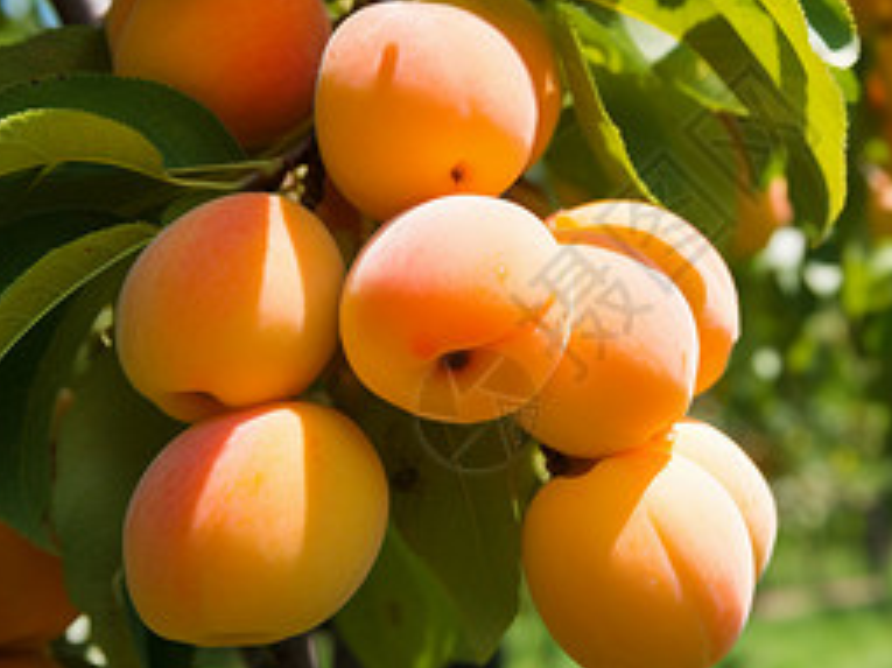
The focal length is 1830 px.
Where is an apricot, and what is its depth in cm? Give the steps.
Position in the image: (253, 526)
Opposite edges: (134, 603), (372, 449)
Apparent size = √((372 − 134)² + (603 − 449)²) = 283 px
Real size ≈ 4.9 cm
Distance = focal length × real size / apparent size = 1830 × 4.9 / 283 = 31.7 cm
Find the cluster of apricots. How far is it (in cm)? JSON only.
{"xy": [414, 327], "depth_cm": 31.2}
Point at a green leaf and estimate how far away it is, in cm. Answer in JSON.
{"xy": [99, 512], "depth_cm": 36.2}
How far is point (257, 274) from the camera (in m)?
0.320
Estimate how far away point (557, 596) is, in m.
0.331
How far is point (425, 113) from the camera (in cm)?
33.2
